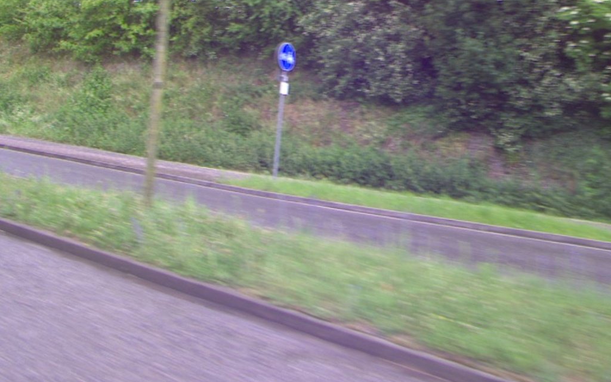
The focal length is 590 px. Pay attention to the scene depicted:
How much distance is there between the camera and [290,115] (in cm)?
1808

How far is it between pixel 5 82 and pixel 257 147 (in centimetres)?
1386

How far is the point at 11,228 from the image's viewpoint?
24.8 feet

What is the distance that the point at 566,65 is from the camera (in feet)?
46.3

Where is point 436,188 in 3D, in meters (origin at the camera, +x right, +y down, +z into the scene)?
(3.24, -0.05, 14.45)

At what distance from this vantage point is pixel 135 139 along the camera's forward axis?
19.0 meters

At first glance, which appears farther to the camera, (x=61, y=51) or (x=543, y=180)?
(x=61, y=51)

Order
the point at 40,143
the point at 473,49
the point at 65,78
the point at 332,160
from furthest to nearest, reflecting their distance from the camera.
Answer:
1. the point at 65,78
2. the point at 40,143
3. the point at 332,160
4. the point at 473,49

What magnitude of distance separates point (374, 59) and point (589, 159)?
20.0 ft

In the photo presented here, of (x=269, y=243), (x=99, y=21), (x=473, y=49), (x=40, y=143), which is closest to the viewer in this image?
(x=269, y=243)

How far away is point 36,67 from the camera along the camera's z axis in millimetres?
24948

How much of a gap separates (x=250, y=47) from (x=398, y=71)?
20.6 ft

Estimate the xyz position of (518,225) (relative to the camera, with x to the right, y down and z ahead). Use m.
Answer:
(3.73, 0.58, 10.21)

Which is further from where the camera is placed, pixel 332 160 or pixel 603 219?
pixel 332 160

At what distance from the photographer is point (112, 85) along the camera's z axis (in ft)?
72.3

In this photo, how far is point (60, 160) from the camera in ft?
51.3

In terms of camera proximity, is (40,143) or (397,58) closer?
(397,58)

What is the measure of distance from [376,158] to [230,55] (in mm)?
7847

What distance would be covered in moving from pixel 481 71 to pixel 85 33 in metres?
15.9

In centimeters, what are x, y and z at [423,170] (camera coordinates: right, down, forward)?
(299, -51, 1470)

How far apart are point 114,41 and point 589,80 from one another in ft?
58.5

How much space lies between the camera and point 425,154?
14.9 m

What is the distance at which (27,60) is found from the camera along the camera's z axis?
25375mm
